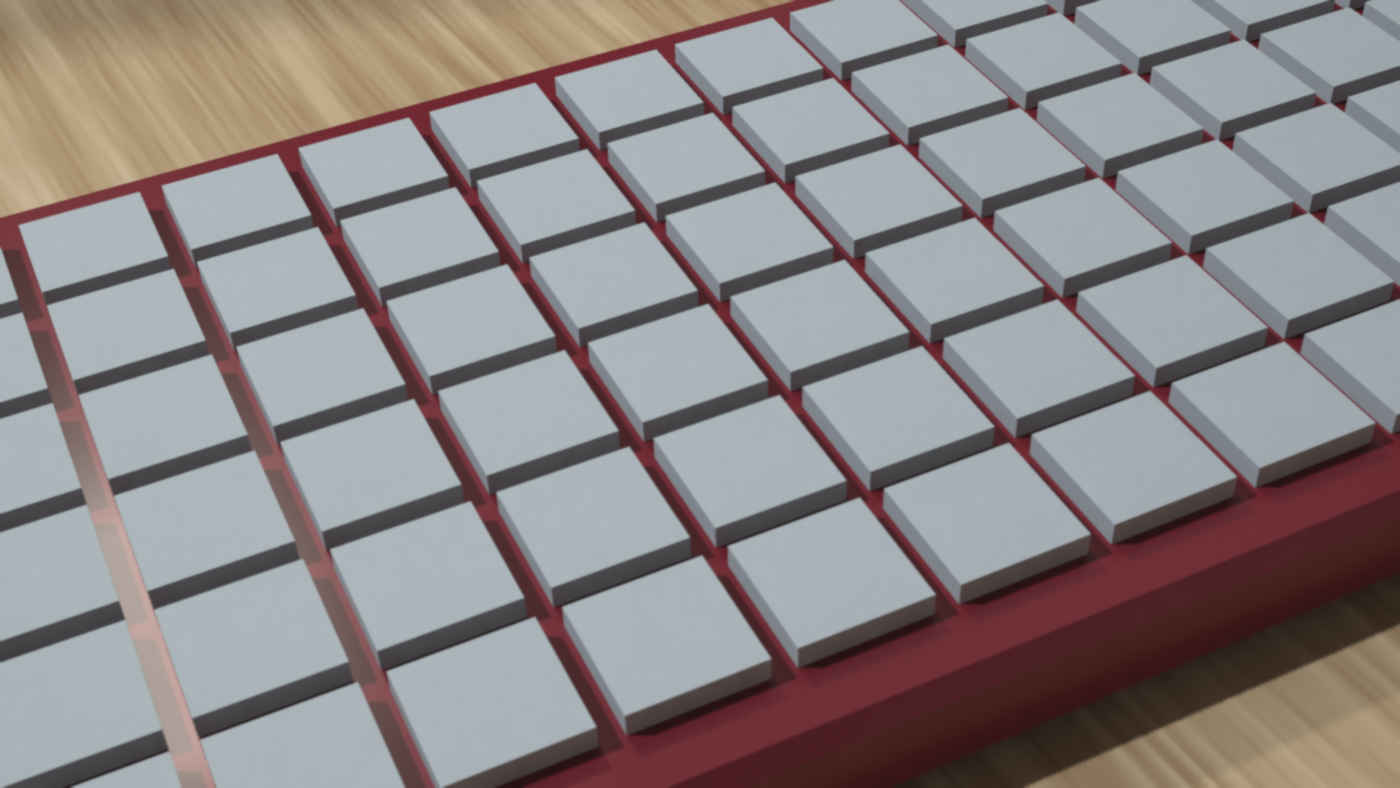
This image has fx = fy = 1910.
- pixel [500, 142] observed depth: 261 millimeters
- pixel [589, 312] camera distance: 233 millimeters
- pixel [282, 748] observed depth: 184 millimeters
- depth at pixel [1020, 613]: 198 millimeters
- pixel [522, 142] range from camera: 261 millimeters
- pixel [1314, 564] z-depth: 207 millimeters
